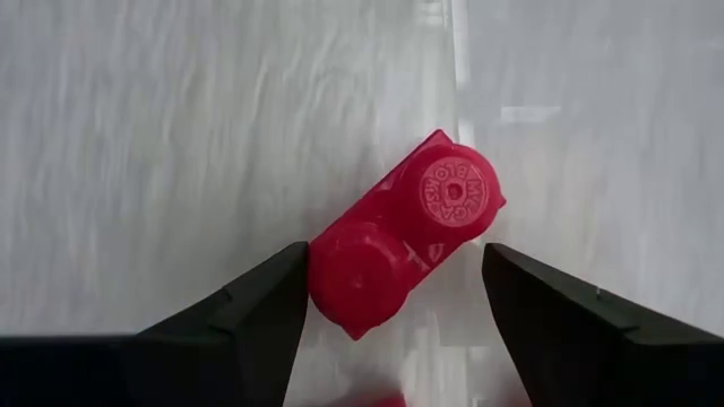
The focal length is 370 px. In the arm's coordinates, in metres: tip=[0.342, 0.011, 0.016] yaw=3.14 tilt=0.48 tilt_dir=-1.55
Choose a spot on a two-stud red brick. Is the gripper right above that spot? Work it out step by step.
Two-stud red brick: pixel (402, 235)
Going straight down, the gripper lands at: (395, 266)
Offset right in the picture ≈ 0.001 m
Offset up in the picture ≈ 0.009 m
Picture right, in the arm's axes = (cos(yaw), sin(yaw)) = (cos(3.14), sin(3.14)) = (-1.000, 0.002)
Picture up, in the arm's axes = (-sin(yaw), cos(yaw)) = (-0.002, -1.000)
Move = offset right × picture right + offset up × picture up = 0.001 × (-1.000, 0.002) + 0.009 × (-0.002, -1.000) = (-0.001, -0.009) m
Goal = tip + move = (0.342, 0.011) + (-0.001, -0.009) = (0.341, 0.002) m
Distance to move = √((-0.001)² + (-0.009)²) = 0.009 m
Lined up (within 0.02 m)? 0.009 < 0.02, so yes
